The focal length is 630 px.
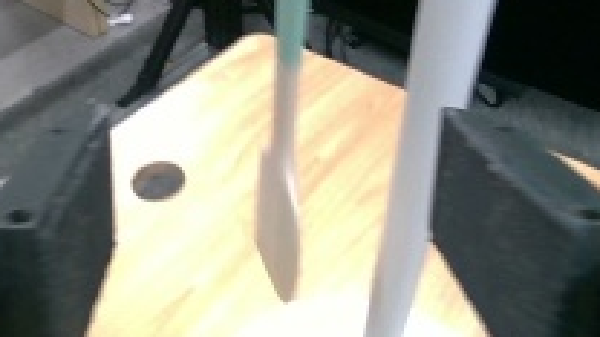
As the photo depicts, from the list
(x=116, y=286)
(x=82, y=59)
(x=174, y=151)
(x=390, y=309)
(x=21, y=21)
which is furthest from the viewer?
(x=21, y=21)

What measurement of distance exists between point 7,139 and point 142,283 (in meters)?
1.13

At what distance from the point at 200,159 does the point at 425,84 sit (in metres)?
0.41

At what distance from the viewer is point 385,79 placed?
5.649 ft

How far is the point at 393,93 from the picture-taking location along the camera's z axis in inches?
25.76

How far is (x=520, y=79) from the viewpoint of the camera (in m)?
1.50

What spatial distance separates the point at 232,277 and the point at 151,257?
0.07 metres

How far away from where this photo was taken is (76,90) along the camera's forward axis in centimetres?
158.0

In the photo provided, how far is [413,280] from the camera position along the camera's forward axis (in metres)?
0.26

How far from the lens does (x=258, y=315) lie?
47.1 centimetres

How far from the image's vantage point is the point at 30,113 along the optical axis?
150.5 cm

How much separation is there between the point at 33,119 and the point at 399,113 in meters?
1.15

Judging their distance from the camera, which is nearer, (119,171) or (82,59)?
(119,171)

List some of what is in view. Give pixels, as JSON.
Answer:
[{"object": "spatula", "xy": [287, 36]}]

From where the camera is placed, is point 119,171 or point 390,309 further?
point 119,171

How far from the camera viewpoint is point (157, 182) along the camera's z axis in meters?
0.56

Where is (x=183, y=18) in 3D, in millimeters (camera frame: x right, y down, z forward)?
(-294, -375, 1524)

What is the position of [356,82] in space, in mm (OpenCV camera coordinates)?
(56, -91, 665)
